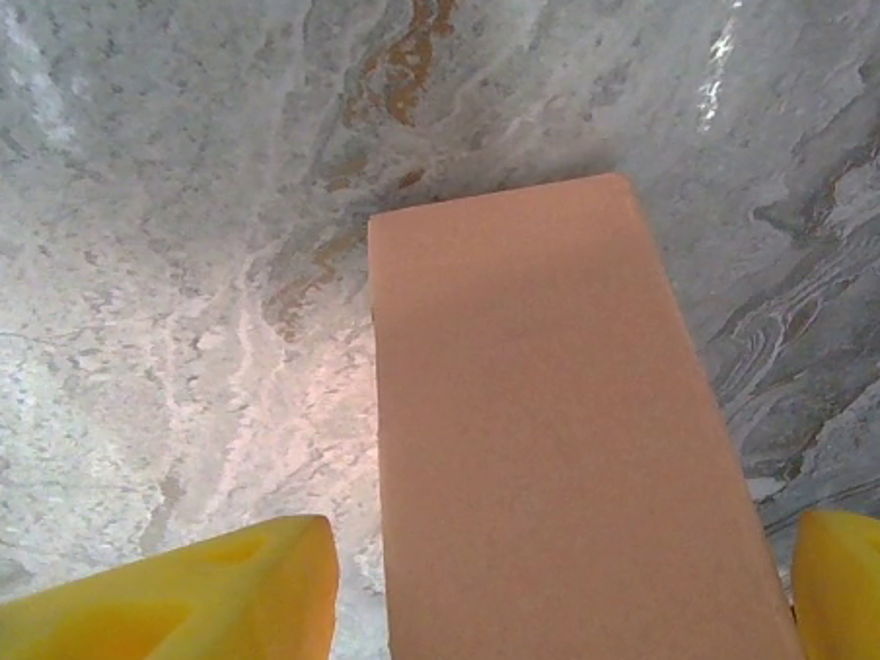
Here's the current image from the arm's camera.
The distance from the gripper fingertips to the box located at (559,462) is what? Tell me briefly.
The distance separating the box located at (559,462) from the fingertips is 1.6 cm.
